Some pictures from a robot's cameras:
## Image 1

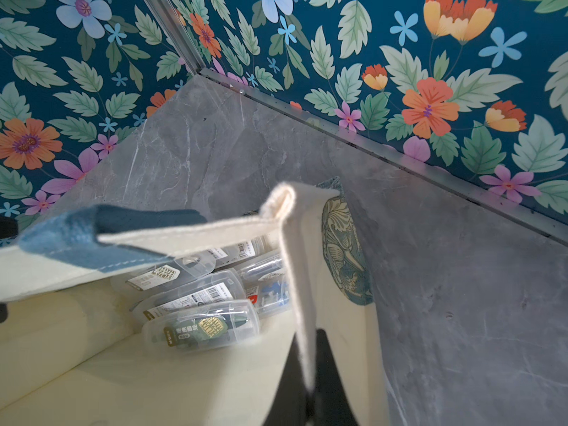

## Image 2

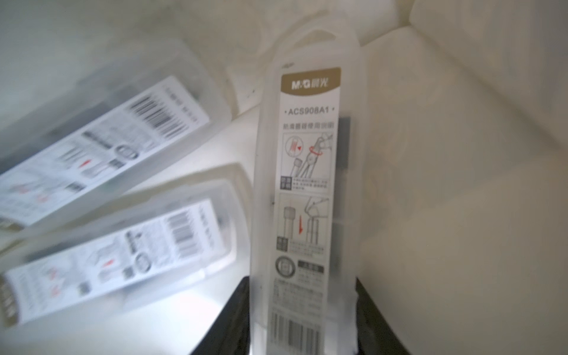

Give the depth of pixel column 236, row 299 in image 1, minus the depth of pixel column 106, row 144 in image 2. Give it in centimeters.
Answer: 14.4
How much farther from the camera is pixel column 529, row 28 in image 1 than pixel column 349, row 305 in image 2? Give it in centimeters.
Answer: 9.1
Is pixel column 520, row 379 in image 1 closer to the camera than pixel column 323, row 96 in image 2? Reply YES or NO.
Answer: NO
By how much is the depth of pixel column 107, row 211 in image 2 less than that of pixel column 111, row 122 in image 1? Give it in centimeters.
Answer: 49.8
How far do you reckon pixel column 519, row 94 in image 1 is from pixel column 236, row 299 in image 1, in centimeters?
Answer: 32.4
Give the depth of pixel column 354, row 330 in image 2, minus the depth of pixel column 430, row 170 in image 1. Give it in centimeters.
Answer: -25.6
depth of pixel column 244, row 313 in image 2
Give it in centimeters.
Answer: 7.7
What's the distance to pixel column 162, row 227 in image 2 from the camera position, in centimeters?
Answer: 9.5
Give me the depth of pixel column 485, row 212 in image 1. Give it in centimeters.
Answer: 28.9
